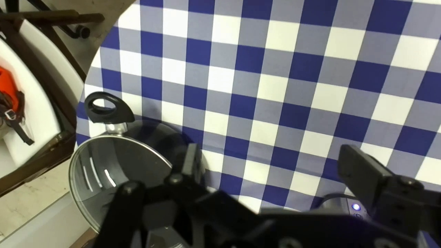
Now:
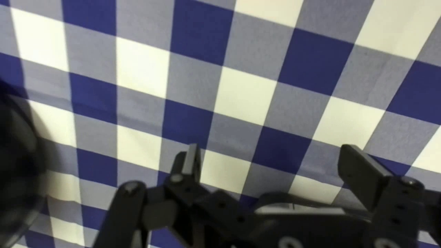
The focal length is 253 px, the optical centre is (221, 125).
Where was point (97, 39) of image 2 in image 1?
[242, 120]
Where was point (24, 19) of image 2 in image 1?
[209, 112]
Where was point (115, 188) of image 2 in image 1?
[240, 195]
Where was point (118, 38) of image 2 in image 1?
[252, 119]
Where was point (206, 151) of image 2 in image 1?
[295, 172]
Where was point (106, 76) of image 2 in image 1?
[244, 136]
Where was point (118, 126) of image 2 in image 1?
[247, 160]
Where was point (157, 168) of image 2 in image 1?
[265, 183]
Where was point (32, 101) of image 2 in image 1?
[203, 149]
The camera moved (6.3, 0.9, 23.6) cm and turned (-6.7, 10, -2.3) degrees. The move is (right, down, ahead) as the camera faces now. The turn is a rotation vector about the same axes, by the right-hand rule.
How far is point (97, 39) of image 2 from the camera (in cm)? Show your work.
Match in image 1: (242, 120)
Lens distortion: small
Corrected for the turn = (242, 120) rotated by (6.7, -10, 2.3) degrees = (198, 90)
Shift in x = 198 - 97 = 101 px
Pixels from centre = 198 - 221 = -23 px
Depth = (focal length * move right - pixels from centre * move ahead) / shift = (253 * 6.3 - (-23) * 23.6) / 101 = (1593.9 - (-542.8)) / 101 = 2136.7 / 101 = 21.2 cm
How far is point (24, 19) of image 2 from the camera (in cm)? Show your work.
Match in image 1: (209, 112)
Lens distortion: small
Corrected for the turn = (209, 112) rotated by (6.7, -10, 2.3) degrees = (165, 80)
Shift in x = 165 - 24 = 141 px
Pixels from centre = 165 - 221 = -56 px
Depth = (focal length * move right - pixels from centre * move ahead) / shift = (253 * 6.3 - (-56) * 23.6) / 141 = (1593.9 - (-1321.6)) / 141 = 2915.5 / 141 = 20.7 cm
